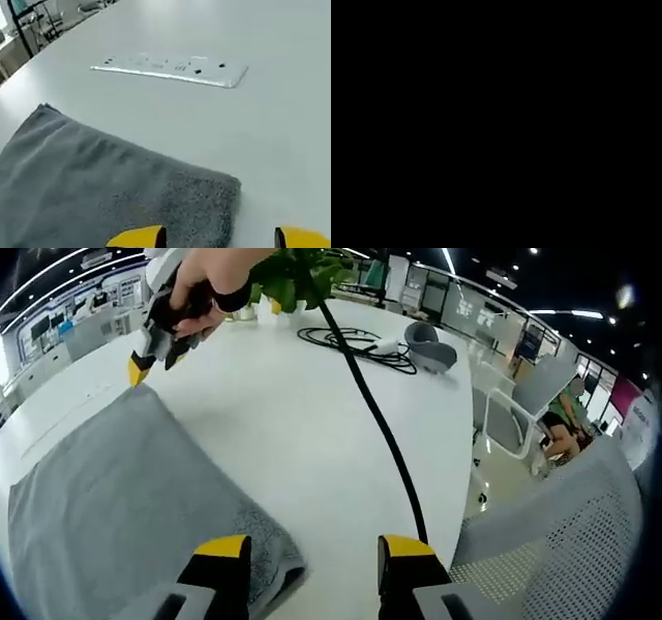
Now find how far the folded grey towel at column 83, row 200 is from the spot at column 308, row 225. A rough figure will do. Tell me briefly.
It's about 200mm.
Report the depth value at the spot at column 317, row 151. A rough figure will do. Tell me briefly.
Maybe 168mm.
How far off is the folded grey towel at column 83, row 200 from whoever took this picture? A rough figure will do. Tell me briefly.
It's about 209mm away.
Would you say the spot at column 299, row 143 or the spot at column 308, row 225 is farther from the camera? Tell me briefly.
Looks like the spot at column 299, row 143.
I want to know how far the spot at column 96, row 161 is from the camera. A rough figure will do. Tell me briefly.
Looks like 243mm.
Could you estimate how far the spot at column 315, row 107 is from the camera? A rough figure will do. Tell me briefly.
It's roughly 201mm from the lens.
Let me know whether the spot at column 37, row 115 is farther from the camera than 180mm. Reply YES or NO.
YES
Give the 3D distance separating the spot at column 315, row 107 and the spot at column 87, row 4. A rough figure will do. Tell me briefly.
Just about 3331mm.
